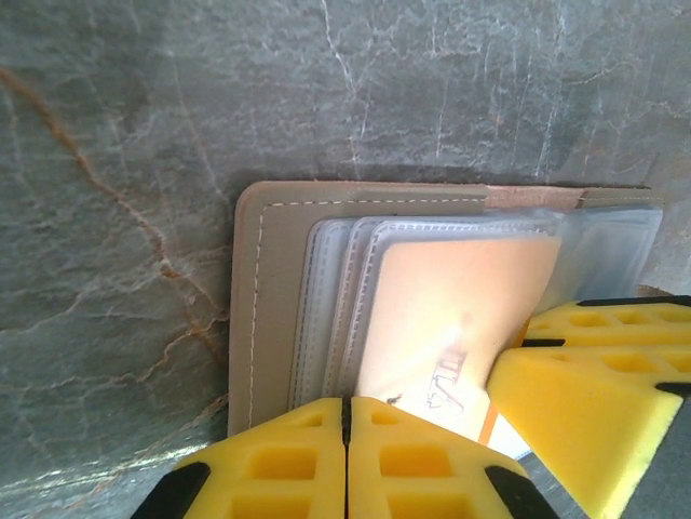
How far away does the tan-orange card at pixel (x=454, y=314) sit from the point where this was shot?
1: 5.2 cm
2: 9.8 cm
2: 9.8 cm
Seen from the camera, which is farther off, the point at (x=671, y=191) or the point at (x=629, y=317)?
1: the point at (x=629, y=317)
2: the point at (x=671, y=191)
2: the point at (x=671, y=191)
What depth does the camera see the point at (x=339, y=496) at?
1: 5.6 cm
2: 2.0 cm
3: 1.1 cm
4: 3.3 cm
1: 5.6 cm
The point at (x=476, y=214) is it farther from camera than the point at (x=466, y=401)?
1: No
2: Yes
1: No
